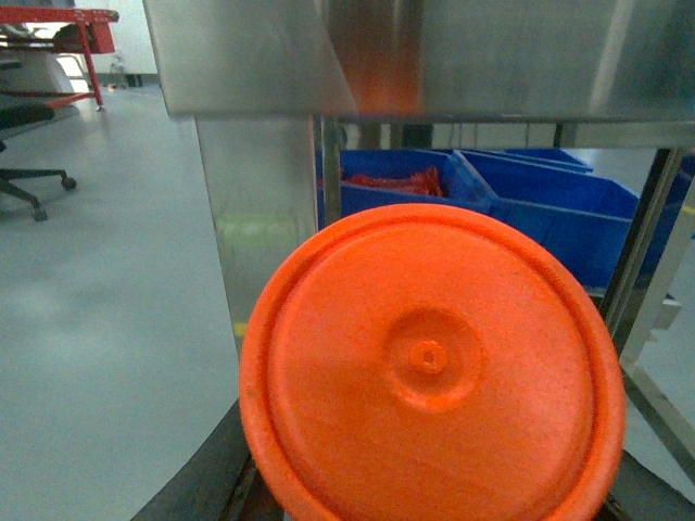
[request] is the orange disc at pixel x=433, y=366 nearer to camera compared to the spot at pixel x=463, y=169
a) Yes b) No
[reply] a) Yes
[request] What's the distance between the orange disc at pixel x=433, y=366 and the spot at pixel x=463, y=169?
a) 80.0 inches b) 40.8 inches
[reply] b) 40.8 inches
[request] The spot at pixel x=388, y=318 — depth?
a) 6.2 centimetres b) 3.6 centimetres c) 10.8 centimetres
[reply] a) 6.2 centimetres
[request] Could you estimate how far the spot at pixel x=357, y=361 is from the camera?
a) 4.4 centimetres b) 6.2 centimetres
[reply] b) 6.2 centimetres
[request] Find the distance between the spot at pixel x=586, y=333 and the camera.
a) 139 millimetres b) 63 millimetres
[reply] b) 63 millimetres
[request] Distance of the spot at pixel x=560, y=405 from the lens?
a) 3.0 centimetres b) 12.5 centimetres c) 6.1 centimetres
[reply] c) 6.1 centimetres
